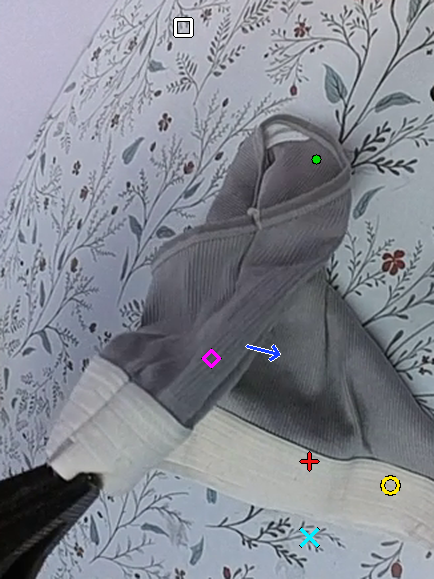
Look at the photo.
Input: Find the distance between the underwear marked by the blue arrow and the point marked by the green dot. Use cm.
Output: roughly 11.1cm
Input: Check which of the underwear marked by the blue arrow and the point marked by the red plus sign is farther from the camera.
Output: the underwear marked by the blue arrow
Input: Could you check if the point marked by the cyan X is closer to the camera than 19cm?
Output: no
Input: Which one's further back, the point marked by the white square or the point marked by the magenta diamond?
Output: the point marked by the white square
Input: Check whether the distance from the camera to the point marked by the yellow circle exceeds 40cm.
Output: no
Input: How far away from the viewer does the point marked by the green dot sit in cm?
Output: roughly 24.5cm
